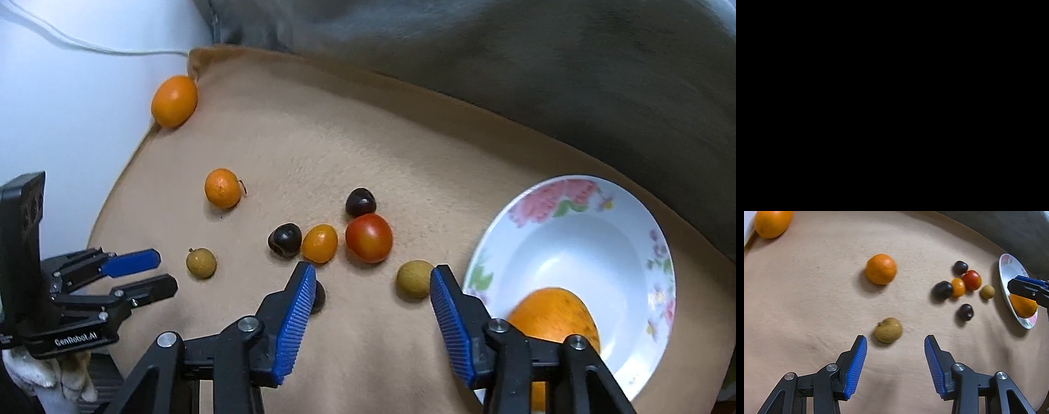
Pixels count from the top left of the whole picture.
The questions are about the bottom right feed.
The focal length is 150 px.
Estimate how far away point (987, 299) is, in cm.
23.4
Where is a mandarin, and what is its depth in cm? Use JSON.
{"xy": [881, 269], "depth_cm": 15.8}
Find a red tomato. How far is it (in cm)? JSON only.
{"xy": [971, 280], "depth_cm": 20.7}
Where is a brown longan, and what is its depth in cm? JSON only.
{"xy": [888, 330], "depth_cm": 14.7}
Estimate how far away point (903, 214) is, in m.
0.239
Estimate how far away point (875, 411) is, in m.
0.127
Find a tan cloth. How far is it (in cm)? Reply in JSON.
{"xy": [802, 297], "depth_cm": 14.6}
